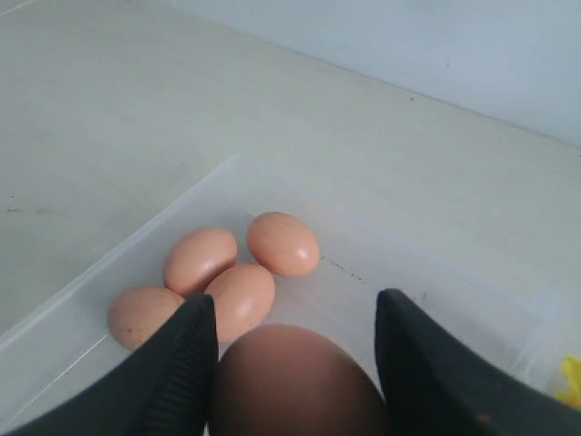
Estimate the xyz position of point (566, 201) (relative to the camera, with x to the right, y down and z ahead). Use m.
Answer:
(0.236, 0.000, 0.386)

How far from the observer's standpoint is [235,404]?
0.095 meters

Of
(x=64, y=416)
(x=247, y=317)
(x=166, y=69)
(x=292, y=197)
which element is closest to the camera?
(x=64, y=416)

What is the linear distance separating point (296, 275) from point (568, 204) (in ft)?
0.803

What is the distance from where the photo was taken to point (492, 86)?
0.444 metres

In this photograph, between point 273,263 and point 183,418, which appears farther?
point 273,263

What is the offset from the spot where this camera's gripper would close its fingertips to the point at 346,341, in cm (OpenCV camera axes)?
(3.8, 6.2, 18.7)

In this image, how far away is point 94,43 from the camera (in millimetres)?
596

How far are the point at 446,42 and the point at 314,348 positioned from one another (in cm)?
41.7

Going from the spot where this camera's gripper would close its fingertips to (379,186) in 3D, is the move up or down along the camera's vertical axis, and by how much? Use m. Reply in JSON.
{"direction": "up", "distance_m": 0.046}

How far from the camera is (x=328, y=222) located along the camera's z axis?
0.377 meters

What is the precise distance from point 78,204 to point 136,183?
53 millimetres

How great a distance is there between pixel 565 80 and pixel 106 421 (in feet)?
1.489

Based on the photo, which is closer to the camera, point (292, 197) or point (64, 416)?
point (64, 416)

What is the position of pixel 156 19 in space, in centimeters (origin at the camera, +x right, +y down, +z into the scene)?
(-18.7, -25.5, 63.5)

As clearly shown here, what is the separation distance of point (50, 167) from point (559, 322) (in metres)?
0.451

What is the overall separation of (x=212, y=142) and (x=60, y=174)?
5.77 inches

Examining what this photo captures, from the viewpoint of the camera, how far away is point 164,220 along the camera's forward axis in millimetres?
336

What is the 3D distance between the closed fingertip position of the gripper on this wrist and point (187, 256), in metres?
0.199

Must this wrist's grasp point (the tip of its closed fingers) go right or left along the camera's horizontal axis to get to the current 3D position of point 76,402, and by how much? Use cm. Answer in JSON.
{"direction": "left", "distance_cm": 3.5}

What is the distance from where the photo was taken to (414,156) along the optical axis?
16.90 inches

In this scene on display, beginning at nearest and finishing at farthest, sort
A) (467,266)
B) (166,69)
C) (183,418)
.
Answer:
(183,418)
(467,266)
(166,69)

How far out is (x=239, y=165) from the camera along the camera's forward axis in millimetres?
373

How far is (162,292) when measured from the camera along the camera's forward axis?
289 mm

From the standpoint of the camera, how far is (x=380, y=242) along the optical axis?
36.2 cm

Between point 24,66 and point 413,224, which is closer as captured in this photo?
point 413,224

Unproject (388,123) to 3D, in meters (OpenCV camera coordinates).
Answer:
(0.104, -0.081, 0.465)
